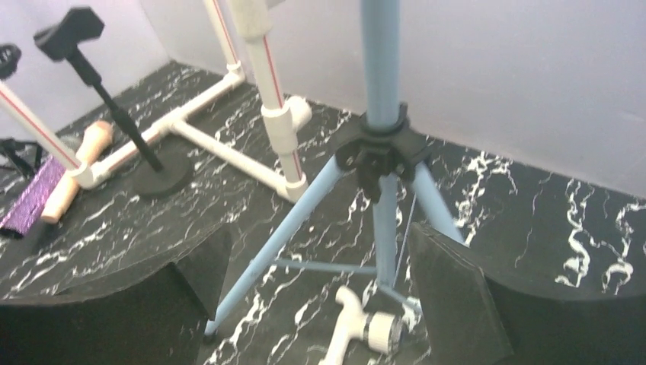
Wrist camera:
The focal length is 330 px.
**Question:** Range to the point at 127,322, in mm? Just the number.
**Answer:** 70

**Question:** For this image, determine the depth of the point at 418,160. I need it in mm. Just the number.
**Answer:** 191

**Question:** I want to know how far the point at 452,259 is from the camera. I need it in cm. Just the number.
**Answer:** 9.7

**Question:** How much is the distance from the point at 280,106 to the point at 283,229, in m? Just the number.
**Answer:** 0.167

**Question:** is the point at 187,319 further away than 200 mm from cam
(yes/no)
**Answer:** no

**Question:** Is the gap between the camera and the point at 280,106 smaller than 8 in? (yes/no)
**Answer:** no

